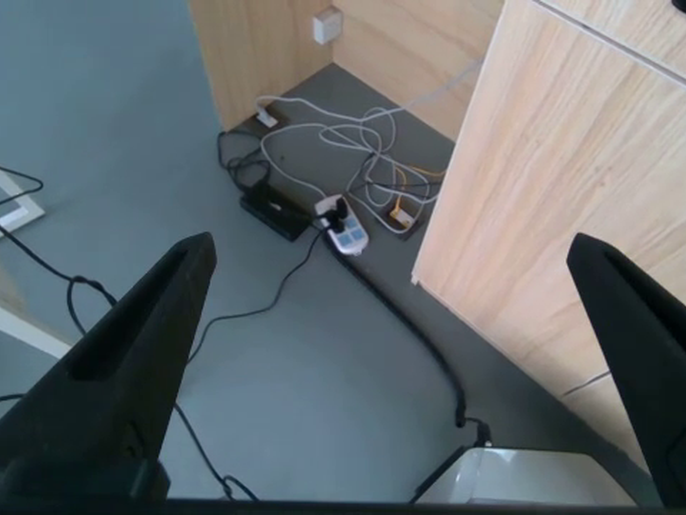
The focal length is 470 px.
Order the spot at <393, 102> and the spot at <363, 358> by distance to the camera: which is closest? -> the spot at <363, 358>
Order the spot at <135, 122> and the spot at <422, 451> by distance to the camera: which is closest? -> the spot at <422, 451>
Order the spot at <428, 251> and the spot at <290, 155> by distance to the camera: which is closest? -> the spot at <428, 251>
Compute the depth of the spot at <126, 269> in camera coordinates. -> 114.6 centimeters
